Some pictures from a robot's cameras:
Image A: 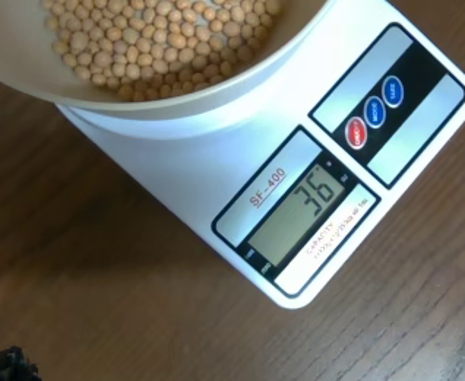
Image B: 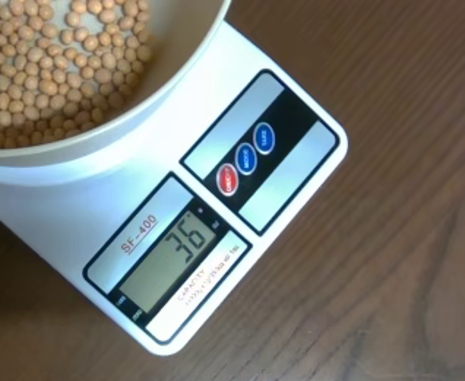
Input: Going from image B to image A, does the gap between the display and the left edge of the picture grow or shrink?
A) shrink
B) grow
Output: B
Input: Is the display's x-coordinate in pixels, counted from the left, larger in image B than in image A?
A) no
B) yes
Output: A
